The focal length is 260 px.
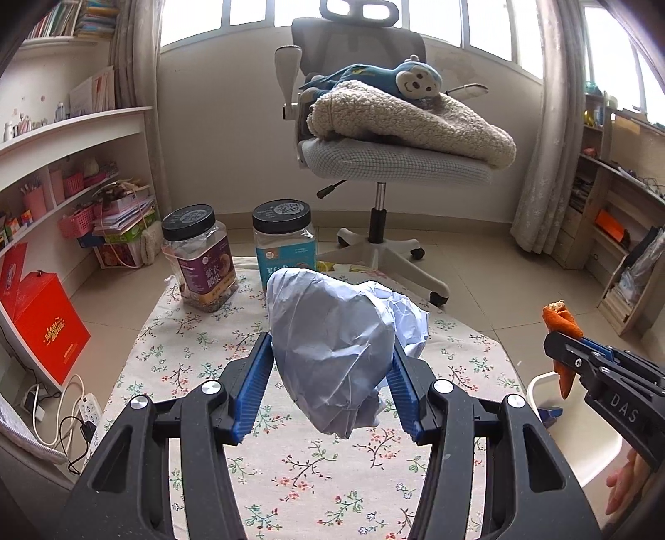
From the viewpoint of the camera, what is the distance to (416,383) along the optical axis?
0.264 feet

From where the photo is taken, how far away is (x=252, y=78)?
2.928 feet

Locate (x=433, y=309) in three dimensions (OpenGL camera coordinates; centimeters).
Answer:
(22.1, -7.1, -50.0)

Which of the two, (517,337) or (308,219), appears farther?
(517,337)

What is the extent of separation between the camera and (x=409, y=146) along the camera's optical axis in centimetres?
48.2

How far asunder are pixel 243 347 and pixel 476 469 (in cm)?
36.8

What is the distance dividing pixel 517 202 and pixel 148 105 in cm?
213.7

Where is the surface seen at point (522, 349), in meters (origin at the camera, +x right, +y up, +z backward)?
(0.663, -0.253, -0.656)

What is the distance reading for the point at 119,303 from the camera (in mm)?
807

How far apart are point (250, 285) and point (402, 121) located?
447 mm

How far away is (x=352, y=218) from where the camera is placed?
1.333m

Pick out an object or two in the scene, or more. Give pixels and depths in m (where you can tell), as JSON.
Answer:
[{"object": "red box", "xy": [41, 323]}, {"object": "floral tablecloth", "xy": [200, 361], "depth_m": 0.338}, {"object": "office chair", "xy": [382, 162], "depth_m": 0.440}]

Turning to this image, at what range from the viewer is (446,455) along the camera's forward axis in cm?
4.7

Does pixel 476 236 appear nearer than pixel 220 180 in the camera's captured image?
No

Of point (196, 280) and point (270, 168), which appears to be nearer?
point (196, 280)

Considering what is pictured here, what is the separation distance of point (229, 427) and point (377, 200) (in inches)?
31.43

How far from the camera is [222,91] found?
2.986 ft

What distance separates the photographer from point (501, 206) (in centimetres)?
127.2
